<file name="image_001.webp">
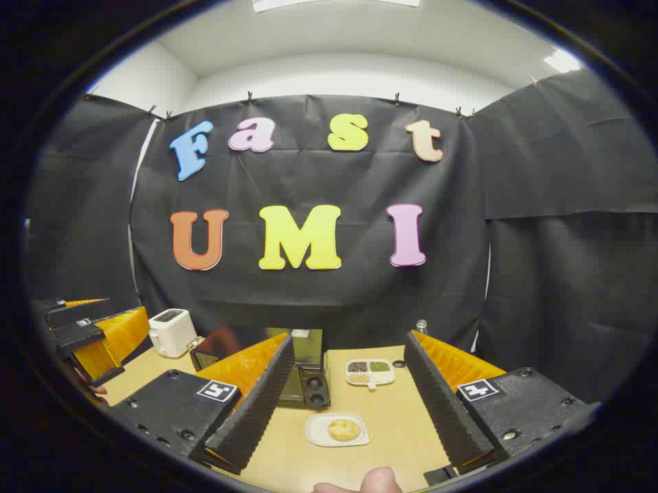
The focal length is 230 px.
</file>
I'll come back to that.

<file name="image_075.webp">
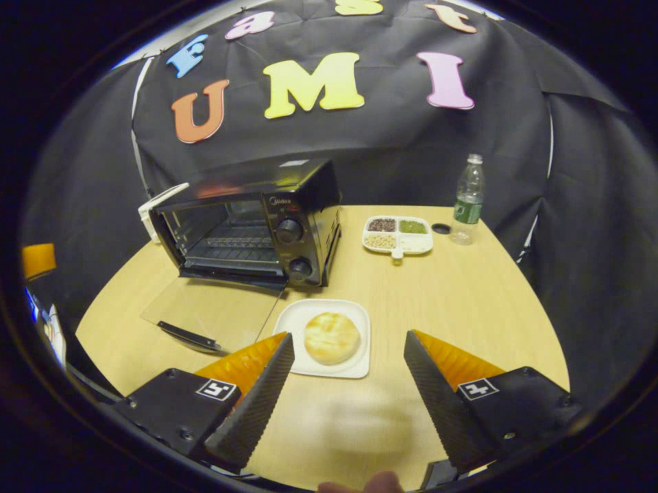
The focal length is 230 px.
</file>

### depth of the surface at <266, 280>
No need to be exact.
389 mm.

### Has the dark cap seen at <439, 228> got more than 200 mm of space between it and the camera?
Yes.

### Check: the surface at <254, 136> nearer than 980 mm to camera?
Yes.

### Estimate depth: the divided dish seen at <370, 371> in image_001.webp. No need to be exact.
597 mm.

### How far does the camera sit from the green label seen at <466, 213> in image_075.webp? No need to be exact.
379 mm.

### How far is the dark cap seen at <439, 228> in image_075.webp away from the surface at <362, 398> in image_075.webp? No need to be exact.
454 mm.

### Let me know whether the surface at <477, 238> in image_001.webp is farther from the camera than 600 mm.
Yes.

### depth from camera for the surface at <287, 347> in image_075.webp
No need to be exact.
129 mm.

